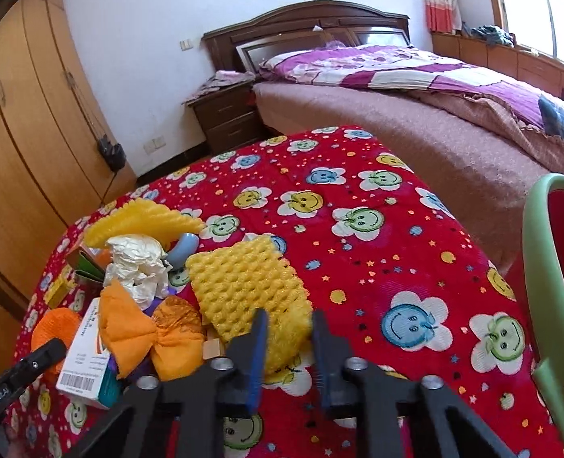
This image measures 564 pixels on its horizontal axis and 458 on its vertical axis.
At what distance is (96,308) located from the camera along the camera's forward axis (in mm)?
150

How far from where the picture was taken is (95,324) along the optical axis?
0.444 ft

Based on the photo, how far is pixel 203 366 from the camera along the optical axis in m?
0.071

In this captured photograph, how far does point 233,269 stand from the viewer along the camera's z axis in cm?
14.0

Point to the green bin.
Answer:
[539, 299]

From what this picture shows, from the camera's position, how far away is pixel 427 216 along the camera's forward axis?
0.158m

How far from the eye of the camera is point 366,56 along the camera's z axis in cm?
137.9

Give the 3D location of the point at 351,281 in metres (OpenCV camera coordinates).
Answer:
(0.040, 0.030, 0.140)

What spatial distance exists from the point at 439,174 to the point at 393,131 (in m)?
0.182

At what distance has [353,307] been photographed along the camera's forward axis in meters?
0.127

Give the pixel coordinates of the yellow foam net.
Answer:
(249, 287)

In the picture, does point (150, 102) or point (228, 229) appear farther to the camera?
point (150, 102)

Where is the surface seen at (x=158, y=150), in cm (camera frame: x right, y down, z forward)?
(-98.1, -64.6, 175.4)

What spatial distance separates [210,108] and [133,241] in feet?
5.212

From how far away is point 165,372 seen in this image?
3.93 inches

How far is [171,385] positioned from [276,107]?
1.403 meters

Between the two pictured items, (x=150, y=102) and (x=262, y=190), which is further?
(x=150, y=102)

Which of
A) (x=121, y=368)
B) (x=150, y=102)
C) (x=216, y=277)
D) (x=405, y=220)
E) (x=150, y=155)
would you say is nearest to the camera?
(x=121, y=368)

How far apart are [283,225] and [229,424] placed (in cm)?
14.3
